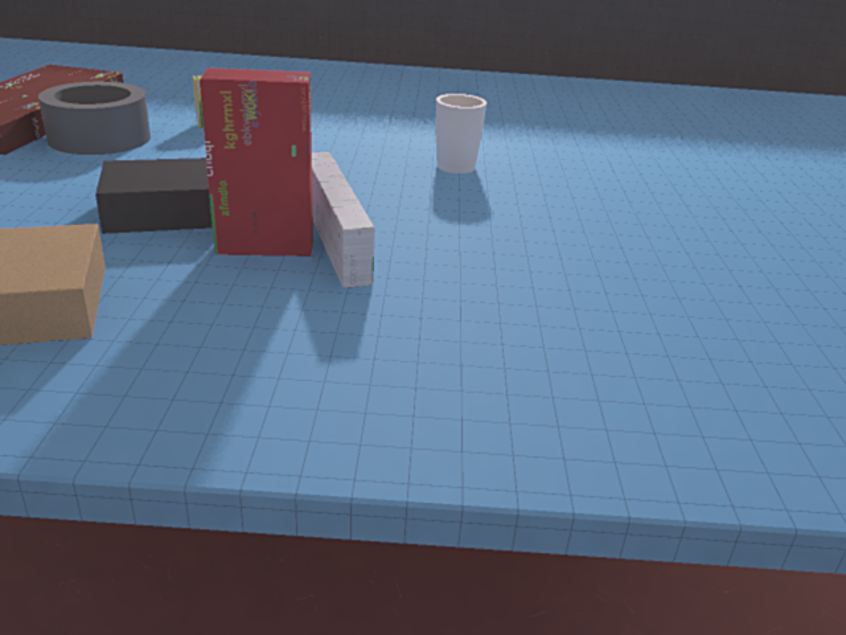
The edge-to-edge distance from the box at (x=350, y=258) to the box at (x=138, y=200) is 7.1 cm.
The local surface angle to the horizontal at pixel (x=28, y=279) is 0°.
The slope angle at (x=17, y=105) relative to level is 0°.
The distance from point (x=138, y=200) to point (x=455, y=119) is 32.0 cm.
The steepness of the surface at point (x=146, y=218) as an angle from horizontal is 90°.
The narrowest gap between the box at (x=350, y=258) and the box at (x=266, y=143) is 0.6 cm.
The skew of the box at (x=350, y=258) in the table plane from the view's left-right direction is 73°.
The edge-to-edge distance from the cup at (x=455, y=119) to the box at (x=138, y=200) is 22.4 cm.
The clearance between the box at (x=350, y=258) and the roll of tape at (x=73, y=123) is 23.0 cm.
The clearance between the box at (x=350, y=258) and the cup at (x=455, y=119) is 14.4 cm.
